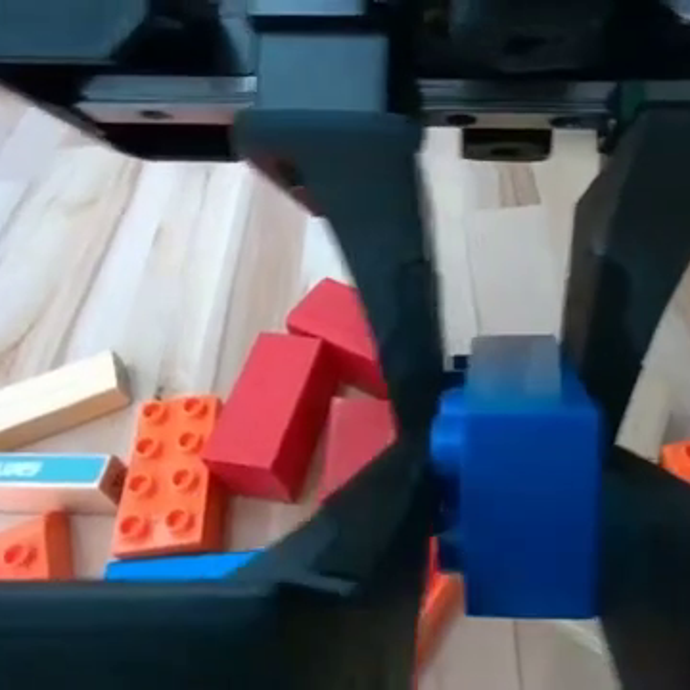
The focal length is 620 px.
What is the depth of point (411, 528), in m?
0.077
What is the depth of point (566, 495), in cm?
8.7
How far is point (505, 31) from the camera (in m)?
0.098
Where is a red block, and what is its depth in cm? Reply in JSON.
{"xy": [273, 413], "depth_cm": 23.3}
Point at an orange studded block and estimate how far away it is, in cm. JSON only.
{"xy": [171, 506], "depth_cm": 22.3}
